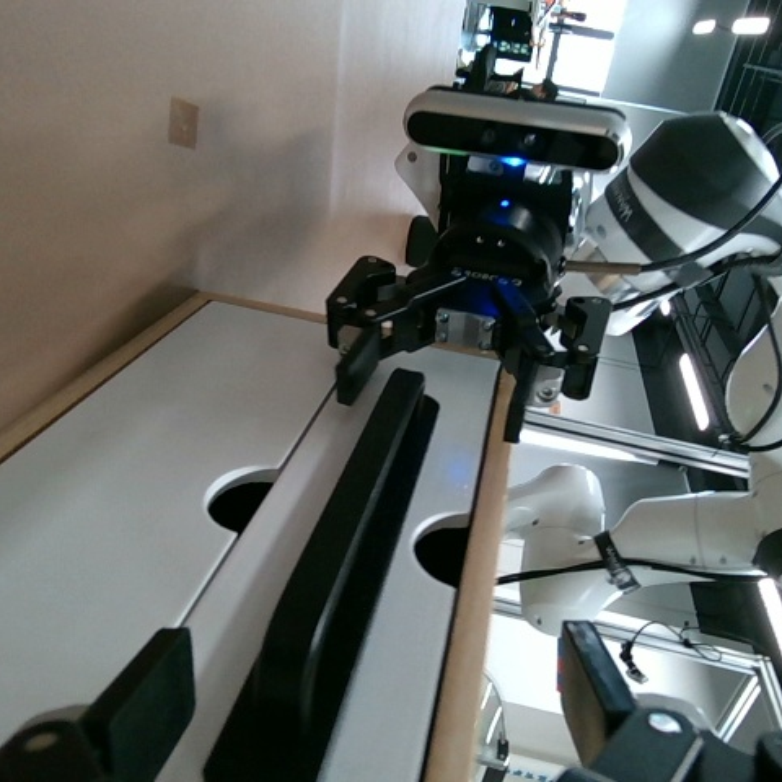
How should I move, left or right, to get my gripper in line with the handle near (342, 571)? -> Left.
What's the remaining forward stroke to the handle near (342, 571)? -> 20 mm.
